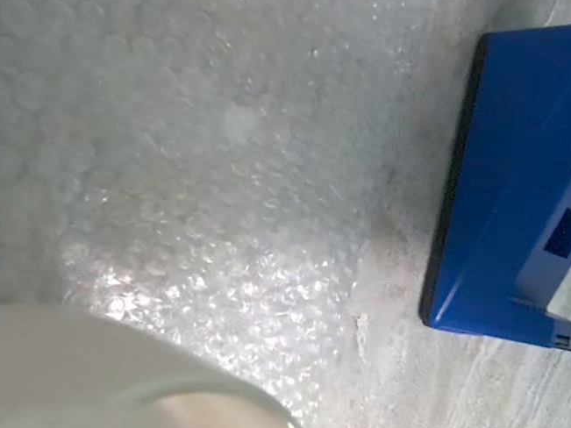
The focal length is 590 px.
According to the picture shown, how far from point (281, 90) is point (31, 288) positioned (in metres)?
0.12

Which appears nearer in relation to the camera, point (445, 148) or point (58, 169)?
point (58, 169)

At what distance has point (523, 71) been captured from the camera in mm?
308

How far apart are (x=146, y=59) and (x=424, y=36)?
156 millimetres

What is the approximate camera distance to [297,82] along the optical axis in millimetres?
247

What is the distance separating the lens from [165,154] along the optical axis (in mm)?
208

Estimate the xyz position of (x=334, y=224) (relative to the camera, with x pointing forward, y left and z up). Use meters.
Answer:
(0.270, -0.022, -0.005)

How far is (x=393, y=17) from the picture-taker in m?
0.28

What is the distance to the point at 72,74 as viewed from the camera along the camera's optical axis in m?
0.18

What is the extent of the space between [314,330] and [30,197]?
14.0 centimetres

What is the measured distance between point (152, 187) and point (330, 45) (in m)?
0.10

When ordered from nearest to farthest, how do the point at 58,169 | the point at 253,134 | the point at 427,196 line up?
1. the point at 58,169
2. the point at 253,134
3. the point at 427,196

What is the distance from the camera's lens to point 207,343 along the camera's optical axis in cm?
22.9

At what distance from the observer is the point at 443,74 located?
1.034ft

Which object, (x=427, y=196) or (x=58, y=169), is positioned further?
(x=427, y=196)

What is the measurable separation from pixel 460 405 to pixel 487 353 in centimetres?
3.7

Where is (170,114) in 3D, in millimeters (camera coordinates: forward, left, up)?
(208, 41, 32)

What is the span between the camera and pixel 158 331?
0.21 meters

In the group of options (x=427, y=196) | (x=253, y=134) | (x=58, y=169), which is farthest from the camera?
(x=427, y=196)

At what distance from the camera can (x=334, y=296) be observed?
0.903 feet

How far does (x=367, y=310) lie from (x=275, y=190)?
0.09 metres

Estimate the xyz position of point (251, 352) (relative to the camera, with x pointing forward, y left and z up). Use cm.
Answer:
(24.4, 1.5, -5.5)
